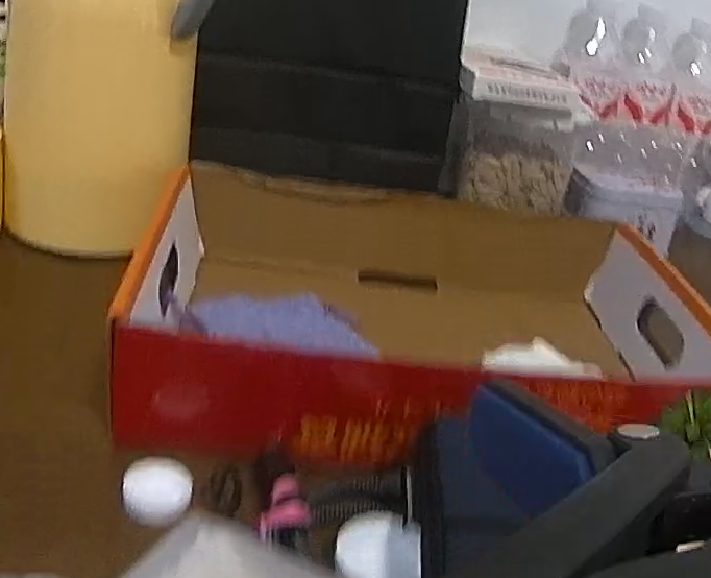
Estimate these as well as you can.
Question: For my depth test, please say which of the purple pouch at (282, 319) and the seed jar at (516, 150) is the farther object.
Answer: The seed jar

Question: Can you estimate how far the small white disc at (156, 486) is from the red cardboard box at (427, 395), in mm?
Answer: About 125 mm

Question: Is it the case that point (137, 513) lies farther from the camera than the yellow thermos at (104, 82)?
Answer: Nope

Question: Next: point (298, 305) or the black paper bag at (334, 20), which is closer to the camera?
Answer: Point (298, 305)

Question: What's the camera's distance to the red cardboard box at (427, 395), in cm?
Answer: About 34.7 cm

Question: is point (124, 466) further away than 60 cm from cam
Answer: Nope

